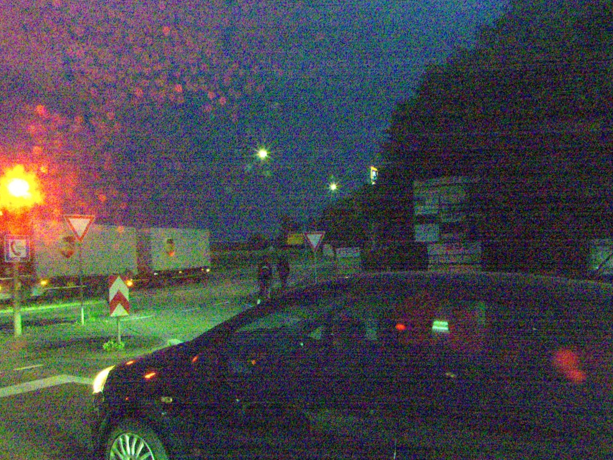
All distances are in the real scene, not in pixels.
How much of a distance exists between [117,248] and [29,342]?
20.2 m

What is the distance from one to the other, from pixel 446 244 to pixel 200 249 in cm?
1817

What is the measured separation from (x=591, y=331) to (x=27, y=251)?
12366 mm

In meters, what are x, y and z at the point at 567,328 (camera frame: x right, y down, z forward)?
(1.09, 0.40, 2.18)

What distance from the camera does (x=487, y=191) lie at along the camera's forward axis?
2181 centimetres

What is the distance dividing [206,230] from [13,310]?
2205 cm

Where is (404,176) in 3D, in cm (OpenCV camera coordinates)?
(503, -264, 2699)

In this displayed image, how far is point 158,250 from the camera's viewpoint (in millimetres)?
33376

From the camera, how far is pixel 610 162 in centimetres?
2282

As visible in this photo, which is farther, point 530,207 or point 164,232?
point 164,232

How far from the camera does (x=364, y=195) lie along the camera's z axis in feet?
91.8

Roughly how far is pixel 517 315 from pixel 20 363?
8352 mm

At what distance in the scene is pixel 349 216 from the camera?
53985 mm

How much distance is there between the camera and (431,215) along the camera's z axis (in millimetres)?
27115

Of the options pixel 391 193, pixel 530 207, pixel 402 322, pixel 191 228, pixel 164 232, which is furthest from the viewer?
pixel 191 228

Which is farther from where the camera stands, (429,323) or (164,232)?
(164,232)

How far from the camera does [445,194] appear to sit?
1008 inches

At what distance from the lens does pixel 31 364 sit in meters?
8.06

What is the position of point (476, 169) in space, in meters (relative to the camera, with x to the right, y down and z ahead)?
(7.47, -2.53, 23.29)

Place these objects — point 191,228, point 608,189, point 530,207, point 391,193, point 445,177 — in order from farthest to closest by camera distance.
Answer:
point 191,228 → point 391,193 → point 445,177 → point 530,207 → point 608,189

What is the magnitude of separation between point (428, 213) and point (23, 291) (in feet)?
66.5

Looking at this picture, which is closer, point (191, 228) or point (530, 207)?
point (530, 207)

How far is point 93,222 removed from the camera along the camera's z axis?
13.5m
